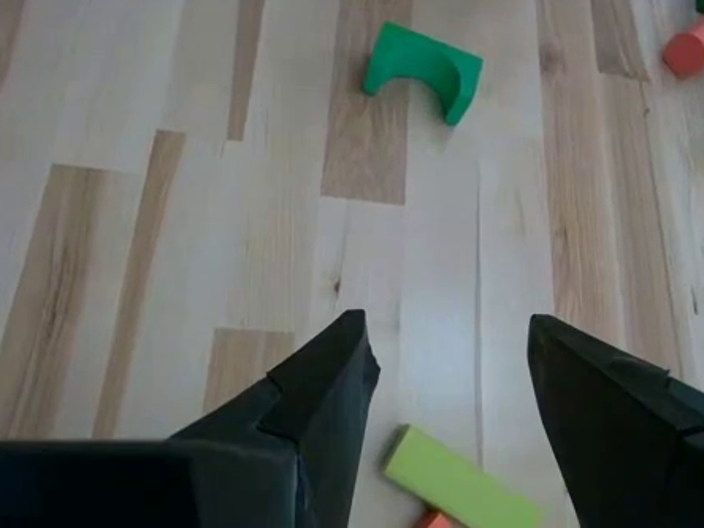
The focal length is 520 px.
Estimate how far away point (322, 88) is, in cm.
29.5
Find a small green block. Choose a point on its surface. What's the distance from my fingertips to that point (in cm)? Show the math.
Where the fingertips would meet: pixel (455, 334), depth ≈ 10.9 cm
Small green block: pixel (413, 54), depth ≈ 28.9 cm
Forward = object depth - fingertip depth = 28.9 - 10.9 = 18.0 cm
Right of the fingertips ≈ -0.6 cm
Down from the fingertips ≈ -12.7 cm
Distance = √(forward² + right² + down²) = √(18.0² + (-0.6)² + (-12.7)²) = 22.0 cm
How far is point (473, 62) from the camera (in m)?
0.287
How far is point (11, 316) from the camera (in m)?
0.224
